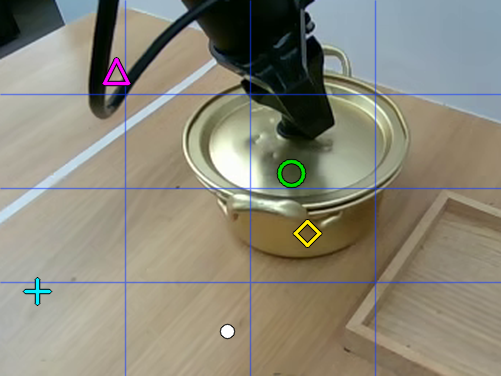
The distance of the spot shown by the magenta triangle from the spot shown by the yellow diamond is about 0.370m.
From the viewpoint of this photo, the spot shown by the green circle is 0.400m away.
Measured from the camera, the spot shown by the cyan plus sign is 0.442m away.
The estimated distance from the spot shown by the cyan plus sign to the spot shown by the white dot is 0.152m.
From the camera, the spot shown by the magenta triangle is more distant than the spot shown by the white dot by 0.283m.
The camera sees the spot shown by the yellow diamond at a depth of 0.400m.
